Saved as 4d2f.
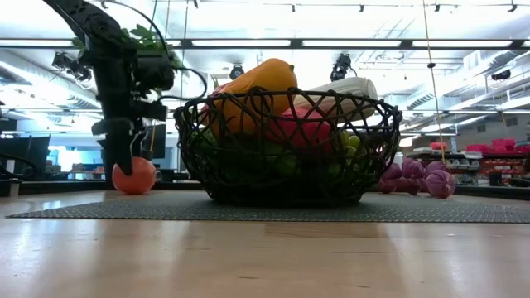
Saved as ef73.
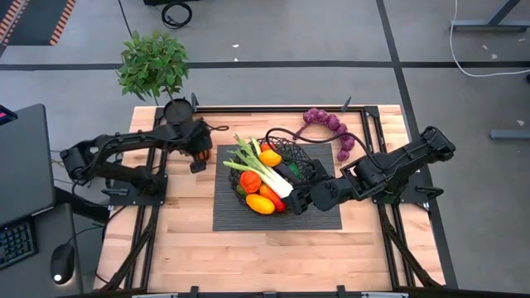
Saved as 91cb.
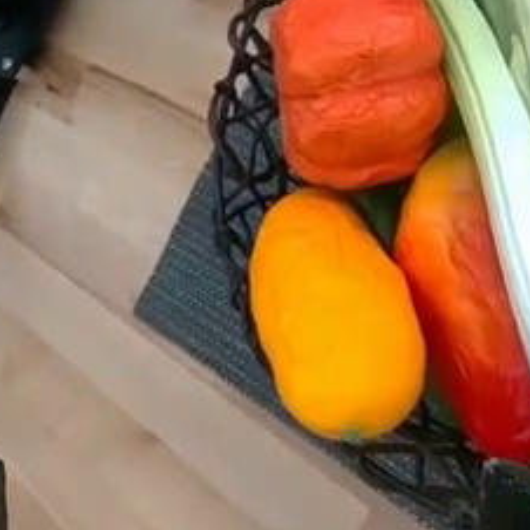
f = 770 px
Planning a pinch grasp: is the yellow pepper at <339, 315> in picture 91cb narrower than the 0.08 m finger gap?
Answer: yes
